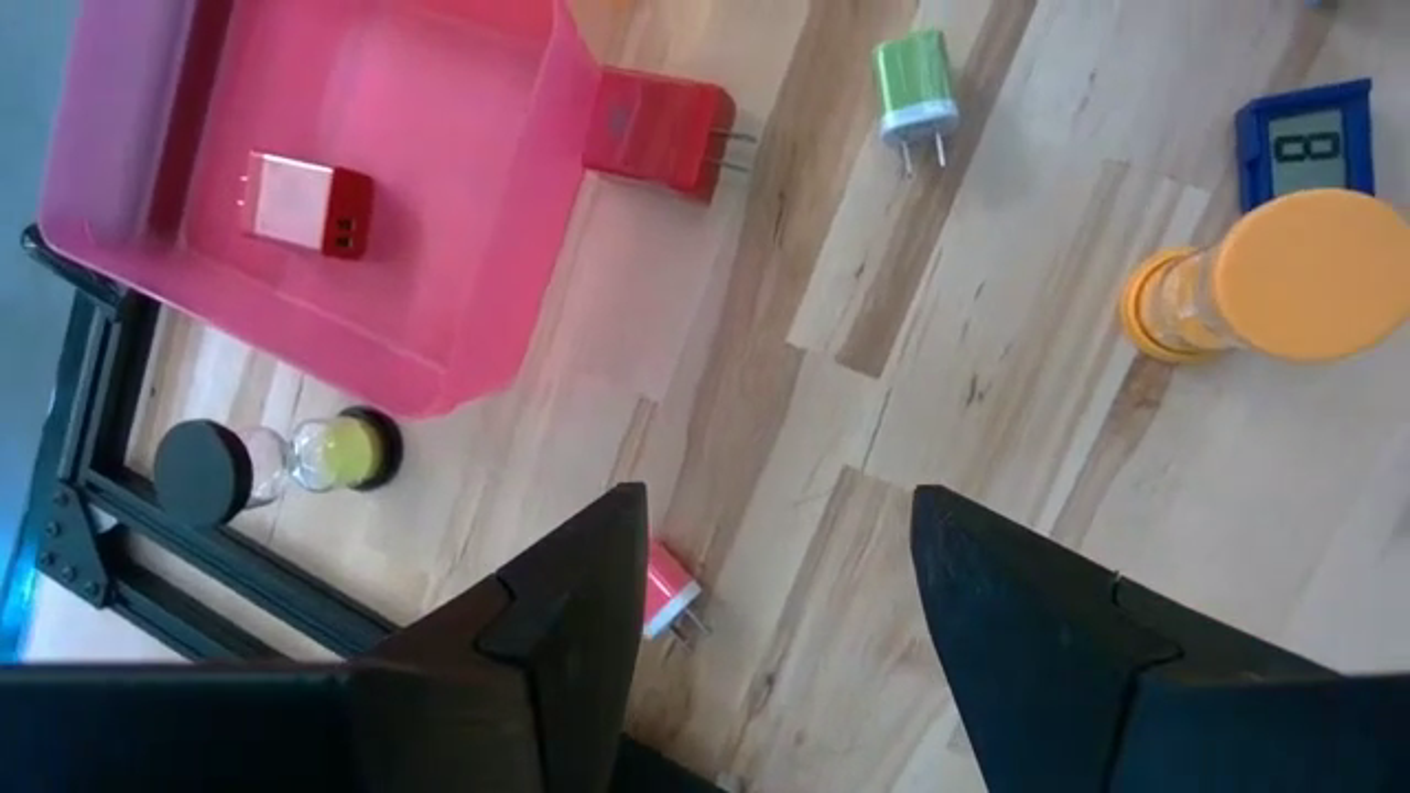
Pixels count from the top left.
If you reflected this image in a mirror held along its side edge, would the reflection show the orange sand timer to the right or left of the red plug block located at column 657, row 133?
Answer: Left.
If the aim is to nudge the orange sand timer so it ends up nearer the red plug block located at column 657, row 133, should the gripper contact the orange sand timer on its left or right side from the camera's perspective?
Answer: Right.
Suppose the green plug located at column 915, row 82 were placed in the orange sand timer's spot. Would it appear larger in the camera image than it does now?
Answer: Yes.
